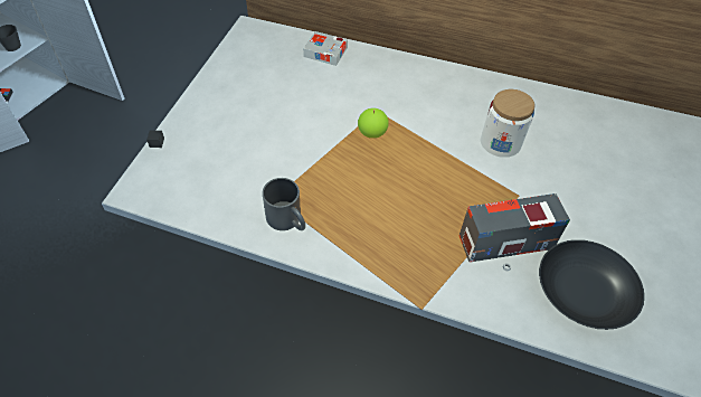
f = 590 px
Compute the depth of the bowl at 591,284 in camera coordinates.
(1) 1104 mm
(2) 1992 mm
Answer: (1) 1104 mm
Could you estimate how far the box at 325,48 is from the camera?
(1) 1442 mm
(2) 4767 mm
(3) 2622 mm
Answer: (1) 1442 mm
So how far away from us is the mug at 283,196 in this picture?
(1) 1757 mm
(2) 1175 mm
Answer: (2) 1175 mm
Does the point at 610,270 lie beyond 2000 mm of the camera?
(1) Yes
(2) No
Answer: (2) No
Tell me how far into the scene the point at 531,181 sits, measured from the camera.
(1) 1247 mm
(2) 2203 mm
(3) 6877 mm
(4) 3892 mm
Answer: (1) 1247 mm
Which is nearer to the camera, would you say: the point at 607,253 or the point at 589,381?
(1) the point at 607,253
(2) the point at 589,381
Answer: (1) the point at 607,253
